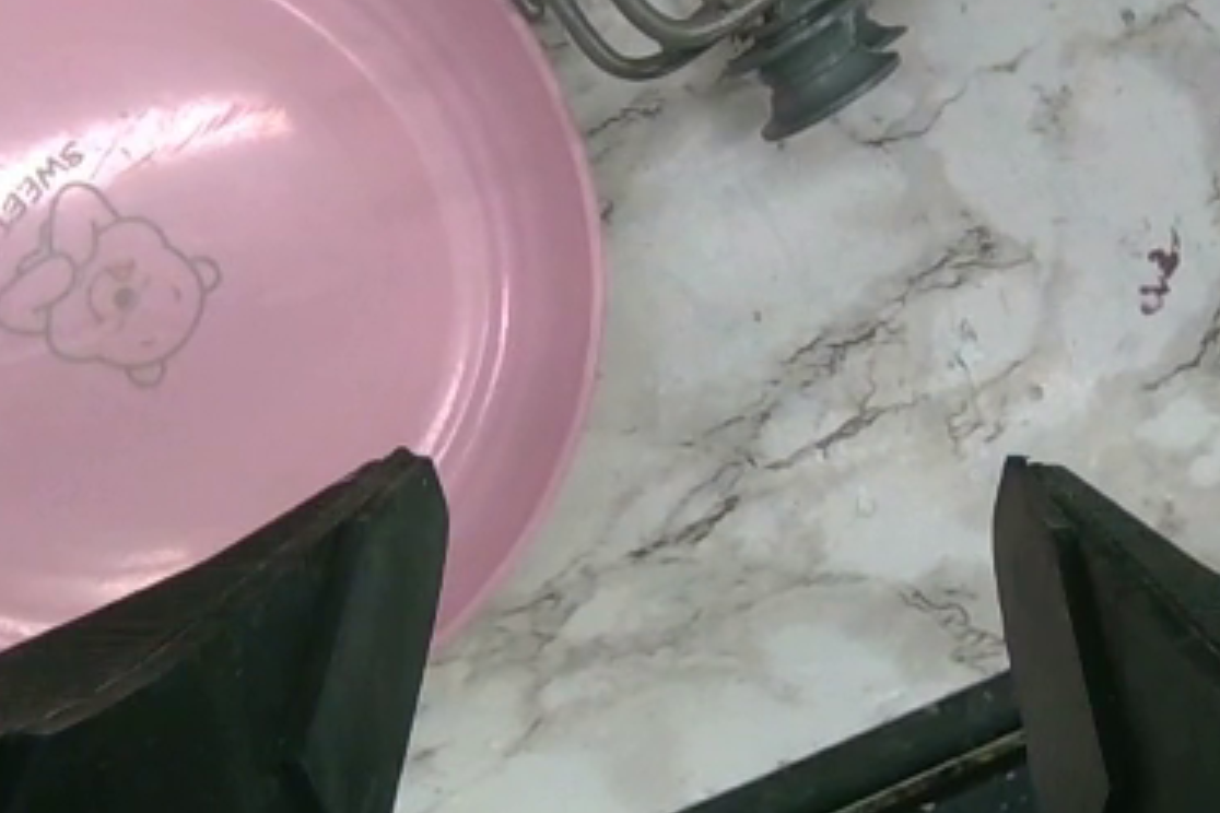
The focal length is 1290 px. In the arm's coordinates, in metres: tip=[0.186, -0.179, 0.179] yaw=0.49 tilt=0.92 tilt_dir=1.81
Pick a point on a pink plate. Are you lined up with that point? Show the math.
Pink plate: at (155, 181)
Going straight down, the gripper lands at: (550, 422)
Gap right in the picture ~ -0.080 m
Gap up in the picture ~ 0.050 m
Picture right, in the arm's axes = (cos(yaw), sin(yaw)) = (cos(0.49), sin(0.49)) = (0.882, 0.471)
Picture up, in the arm's axes = (-sin(yaw), cos(yaw)) = (-0.471, 0.882)
Move = gap right * picture right + gap up * picture up = -0.080 * (0.882, 0.471) + 0.050 * (-0.471, 0.882) = (-0.094, 0.006) m
Goal = tip + move = (0.186, -0.179) + (-0.094, 0.006) = (0.092, -0.173) m
Length of the move = sqrt((-0.094)**2 + 0.006**2) = 0.094 m
Lined up (within 0.02 m)? 0.094 >= 0.02, so no
